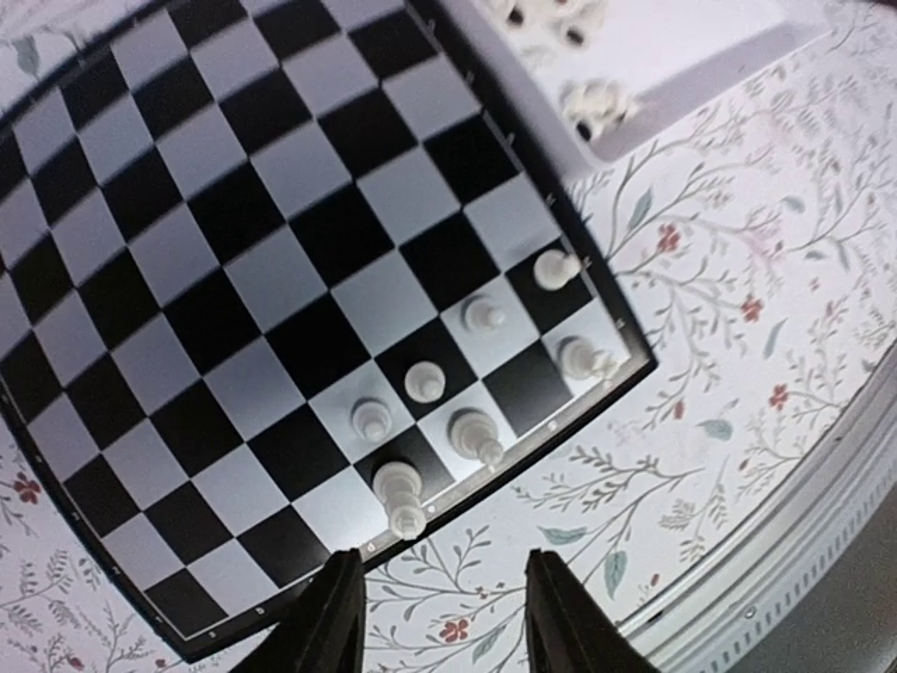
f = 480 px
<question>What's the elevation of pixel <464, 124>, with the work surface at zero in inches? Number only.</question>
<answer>0.7</answer>
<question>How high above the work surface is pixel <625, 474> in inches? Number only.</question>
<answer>0.0</answer>
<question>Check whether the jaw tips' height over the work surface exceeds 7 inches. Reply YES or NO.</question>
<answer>NO</answer>
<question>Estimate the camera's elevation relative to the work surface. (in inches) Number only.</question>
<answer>8.1</answer>
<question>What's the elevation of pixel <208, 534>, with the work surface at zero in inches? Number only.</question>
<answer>0.7</answer>
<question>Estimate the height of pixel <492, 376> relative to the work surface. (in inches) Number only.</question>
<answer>0.7</answer>
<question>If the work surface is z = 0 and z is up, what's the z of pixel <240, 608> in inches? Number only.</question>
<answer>0.7</answer>
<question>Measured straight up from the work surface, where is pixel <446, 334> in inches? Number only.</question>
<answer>0.7</answer>
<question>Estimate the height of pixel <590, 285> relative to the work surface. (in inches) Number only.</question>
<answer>0.6</answer>
